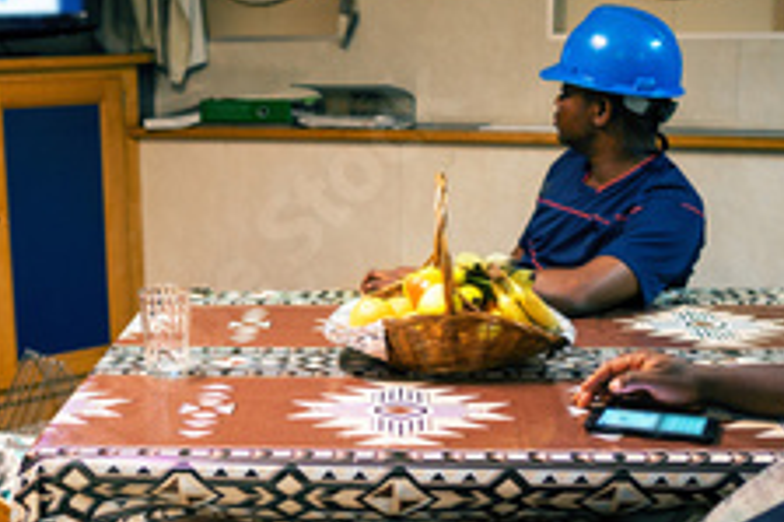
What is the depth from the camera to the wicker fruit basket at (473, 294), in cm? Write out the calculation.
Edge pixels: (437, 180), (569, 339)
Physical size parallel to the image plane ≈ 30.7 cm
Size in pixels = √((569 − 437)² + (339 − 180)²) = 207 px
Focal length ≈ 1210 px
Distance from the camera = focal length × physical size / size in pixels = 1210 × 30.7 / 207 = 179.5 cm
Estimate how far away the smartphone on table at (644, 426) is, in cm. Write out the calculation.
Edge pixels: (586, 418), (720, 429)
Physical size parallel to the image plane ≈ 17.6 cm
Size in pixels = √((720 − 586)² + (429 − 418)²) = 134 px
Distance from the camera = focal length × physical size / size in pixels = 1210 × 17.6 / 134 = 158.9 cm
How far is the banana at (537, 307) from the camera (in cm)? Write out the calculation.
Edge pixels: (516, 274), (559, 333)
Physical size parallel to the image plane ≈ 11.9 cm
Size in pixels = √((559 − 516)² + (333 − 274)²) = 73 px
Distance from the camera = focal length × physical size / size in pixels = 1210 × 11.9 / 73 = 197.2 cm
